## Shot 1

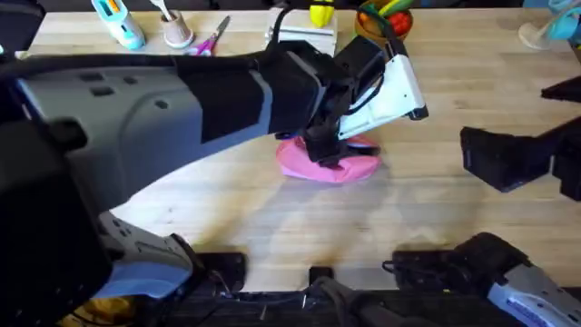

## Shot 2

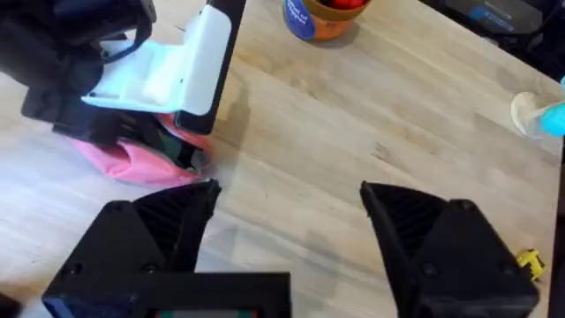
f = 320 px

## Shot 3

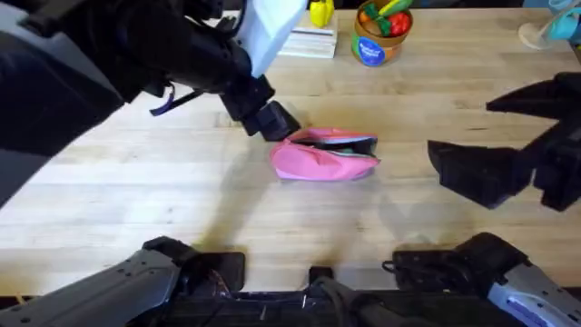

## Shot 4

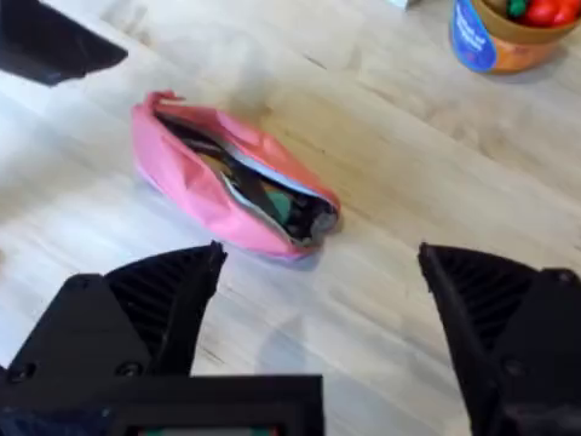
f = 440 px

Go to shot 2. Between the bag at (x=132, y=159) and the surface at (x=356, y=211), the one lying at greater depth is the surface at (x=356, y=211).
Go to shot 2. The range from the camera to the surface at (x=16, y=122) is four hundred eleven millimetres.
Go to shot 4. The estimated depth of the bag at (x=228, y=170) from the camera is four hundred twelve millimetres.
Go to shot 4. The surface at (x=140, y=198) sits four hundred ninety-one millimetres from the camera.
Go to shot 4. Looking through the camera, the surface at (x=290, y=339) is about four hundred forty-eight millimetres away.
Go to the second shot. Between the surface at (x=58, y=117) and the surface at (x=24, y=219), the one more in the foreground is the surface at (x=58, y=117).
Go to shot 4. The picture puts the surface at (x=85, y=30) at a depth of three hundred twenty-one millimetres.
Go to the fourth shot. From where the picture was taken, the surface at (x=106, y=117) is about five hundred eighteen millimetres away.
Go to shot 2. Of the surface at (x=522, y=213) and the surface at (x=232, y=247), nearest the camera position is the surface at (x=232, y=247).
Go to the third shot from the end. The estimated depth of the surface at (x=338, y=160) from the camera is five hundred eighteen millimetres.
